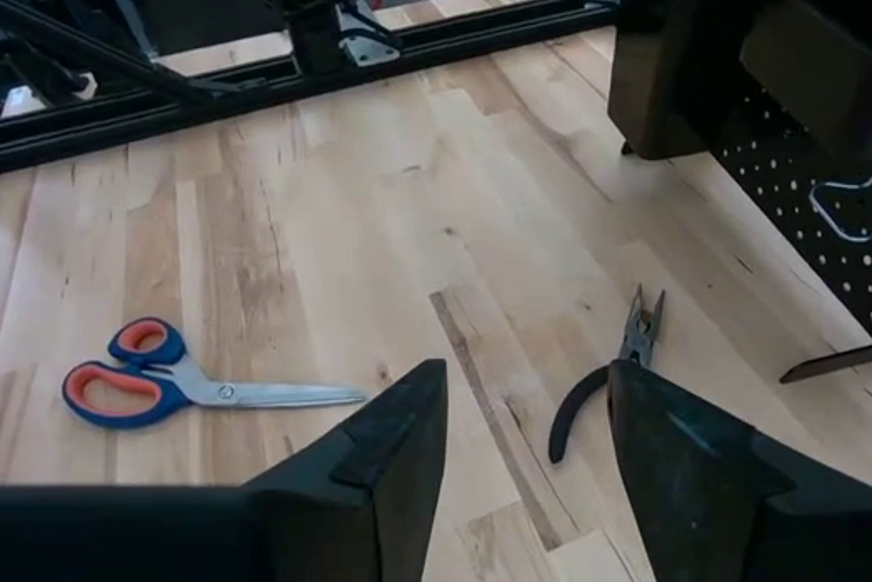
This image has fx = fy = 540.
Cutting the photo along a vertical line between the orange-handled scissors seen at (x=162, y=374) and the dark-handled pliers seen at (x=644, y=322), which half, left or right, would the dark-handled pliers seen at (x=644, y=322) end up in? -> right
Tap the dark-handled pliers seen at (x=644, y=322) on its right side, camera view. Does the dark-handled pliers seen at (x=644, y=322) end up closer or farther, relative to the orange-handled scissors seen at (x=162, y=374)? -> closer
